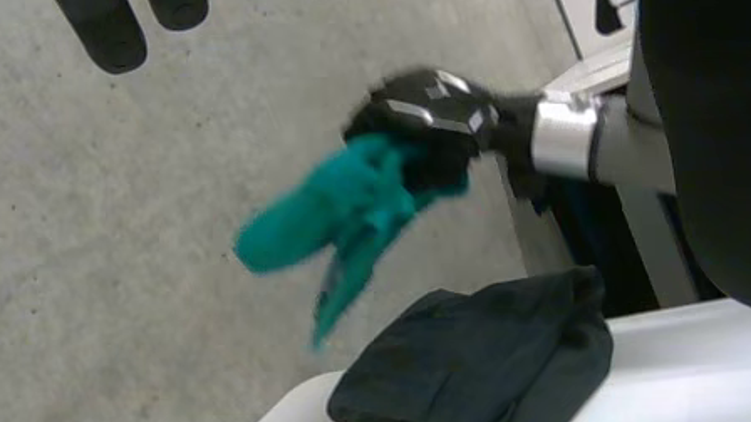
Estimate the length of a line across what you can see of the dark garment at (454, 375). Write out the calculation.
True size ≈ 26.5 cm
Edge pixels: (332, 396), (610, 350)
Apparent size = √((610 - 332)² + (396 - 350)²) = 282 px
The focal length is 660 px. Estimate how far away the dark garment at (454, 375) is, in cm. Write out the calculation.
Depth = focal length · true size / apparent size = 660 · 26.5 / 282 = 62.0 cm
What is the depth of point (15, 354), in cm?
64.2
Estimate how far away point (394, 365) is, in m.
0.624
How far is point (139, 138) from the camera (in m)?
0.830
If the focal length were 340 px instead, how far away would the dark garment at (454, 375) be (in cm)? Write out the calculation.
Depth = focal length · true size / apparent size = 340 · 26.5 / 282 = 32.0 cm
